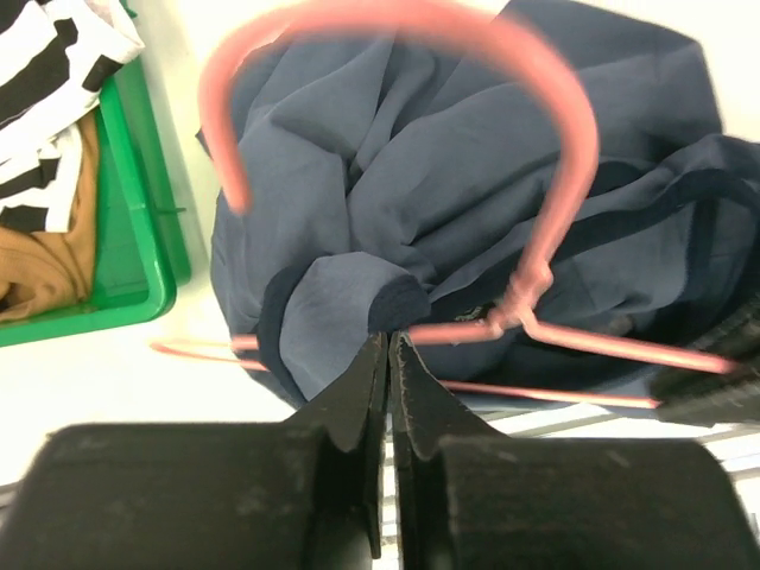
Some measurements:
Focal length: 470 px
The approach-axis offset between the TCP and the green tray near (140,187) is 0.122m.
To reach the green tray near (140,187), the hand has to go left.
